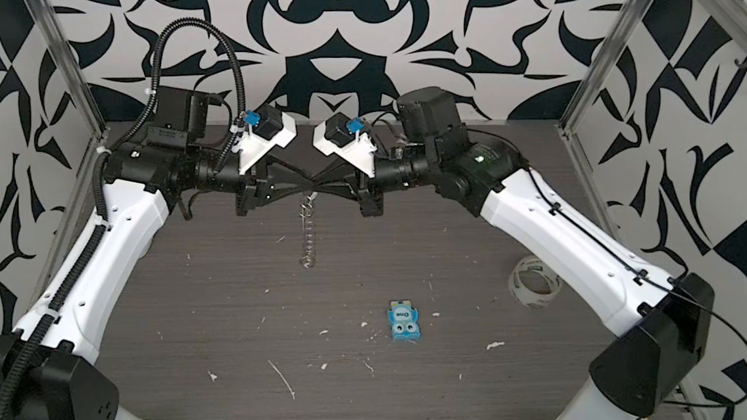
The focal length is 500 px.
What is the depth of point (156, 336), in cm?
89.6
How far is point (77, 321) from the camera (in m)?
0.434
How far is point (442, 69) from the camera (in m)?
1.165
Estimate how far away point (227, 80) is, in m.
1.167
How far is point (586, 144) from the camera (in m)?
1.240
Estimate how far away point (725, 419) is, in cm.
81.6
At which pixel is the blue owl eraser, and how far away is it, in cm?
(405, 320), 89.9 cm
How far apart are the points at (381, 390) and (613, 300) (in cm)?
48.1
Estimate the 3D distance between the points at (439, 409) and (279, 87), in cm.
75.4
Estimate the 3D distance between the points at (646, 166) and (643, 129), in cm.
7.6
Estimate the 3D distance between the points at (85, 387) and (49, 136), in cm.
78.2
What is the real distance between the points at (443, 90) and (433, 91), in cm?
1.3
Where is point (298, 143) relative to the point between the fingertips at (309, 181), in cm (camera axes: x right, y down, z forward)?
-1.2, -4.7, -8.5
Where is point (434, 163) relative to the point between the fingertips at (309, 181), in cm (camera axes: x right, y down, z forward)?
15.0, -2.2, -10.2
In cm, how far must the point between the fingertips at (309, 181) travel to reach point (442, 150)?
19.3
